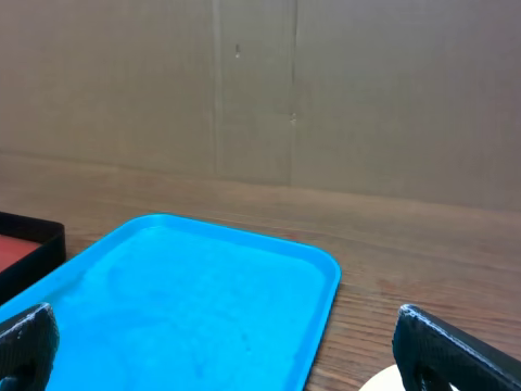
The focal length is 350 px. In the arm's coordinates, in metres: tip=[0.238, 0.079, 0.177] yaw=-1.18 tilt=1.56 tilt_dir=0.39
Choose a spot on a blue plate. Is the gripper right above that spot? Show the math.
Blue plate: pixel (191, 302)
Spot straight below the gripper: below the picture
Gap right in the picture ≈ -0.044 m
Gap up in the picture ≈ 0.217 m
Picture right, in the arm's axes = (cos(yaw), sin(yaw)) = (cos(-1.18), sin(-1.18)) = (0.381, -0.925)
Picture up, in the arm's axes = (-sin(yaw), cos(yaw)) = (0.925, 0.381)
Move = gap right * picture right + gap up * picture up = -0.044 * (0.381, -0.925) + 0.217 * (0.925, 0.381) = (0.184, 0.123) m
Goal = tip + move = (0.238, 0.079) + (0.184, 0.123) = (0.422, 0.202) m
Length of the move = sqrt(0.184^2 + 0.123^2) = 0.221 m
Lined up (within 0.02 m)? 0.221 >= 0.02, so no
